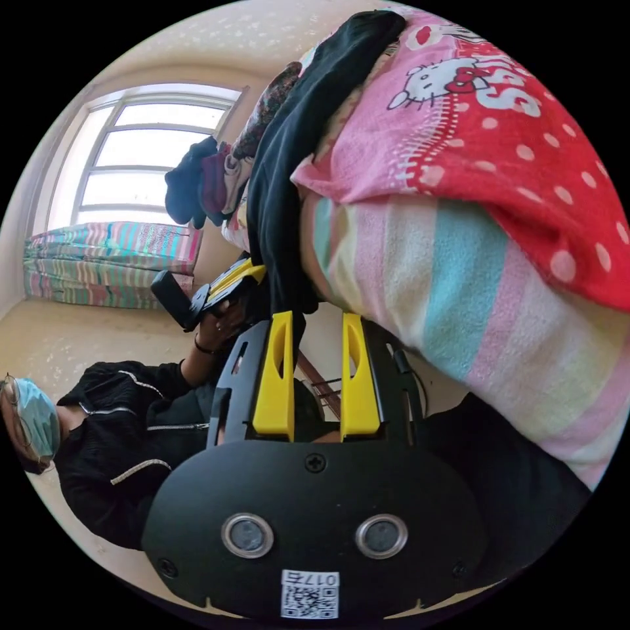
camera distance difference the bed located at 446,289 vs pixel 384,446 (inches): 0.9
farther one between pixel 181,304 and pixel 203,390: pixel 203,390
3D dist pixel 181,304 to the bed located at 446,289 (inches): 14.5
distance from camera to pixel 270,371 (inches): 3.1
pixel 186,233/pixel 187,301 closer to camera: pixel 187,301
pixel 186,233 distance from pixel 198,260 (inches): 9.4
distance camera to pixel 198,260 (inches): 49.5
